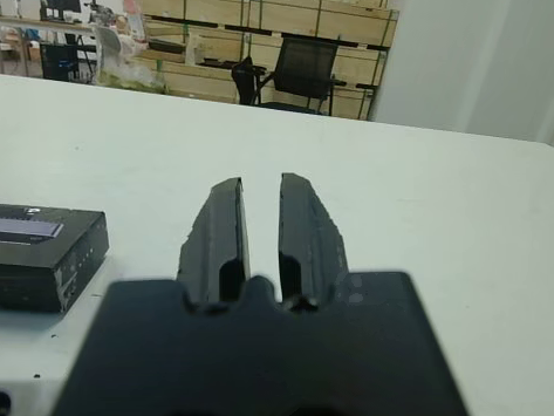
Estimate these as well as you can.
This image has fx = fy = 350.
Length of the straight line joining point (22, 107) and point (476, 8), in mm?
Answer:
2502mm
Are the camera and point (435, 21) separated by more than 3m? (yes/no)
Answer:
no
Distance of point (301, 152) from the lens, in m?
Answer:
0.449m
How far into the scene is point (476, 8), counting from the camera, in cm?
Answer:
210.2cm
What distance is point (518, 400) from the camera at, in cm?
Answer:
15.6cm
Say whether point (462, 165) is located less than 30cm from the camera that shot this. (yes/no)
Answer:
no
